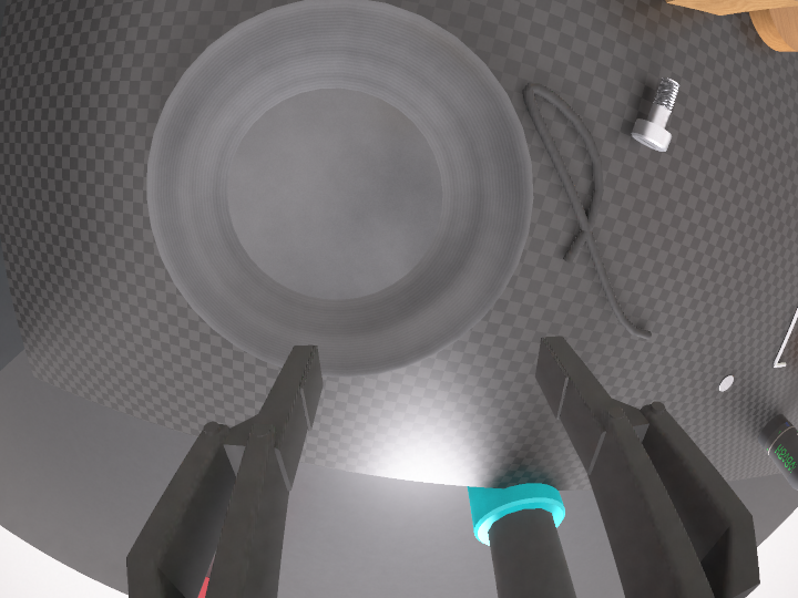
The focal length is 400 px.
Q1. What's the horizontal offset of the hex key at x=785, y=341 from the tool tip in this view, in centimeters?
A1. right: 36.2

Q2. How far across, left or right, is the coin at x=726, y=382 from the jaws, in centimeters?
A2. right: 28.9

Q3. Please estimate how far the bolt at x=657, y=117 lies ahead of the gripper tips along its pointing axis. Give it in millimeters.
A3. 71

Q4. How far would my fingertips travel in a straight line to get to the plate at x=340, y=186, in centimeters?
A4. 11.1

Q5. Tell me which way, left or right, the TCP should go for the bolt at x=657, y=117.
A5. right

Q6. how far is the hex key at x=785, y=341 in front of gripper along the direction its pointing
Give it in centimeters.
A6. 9.1

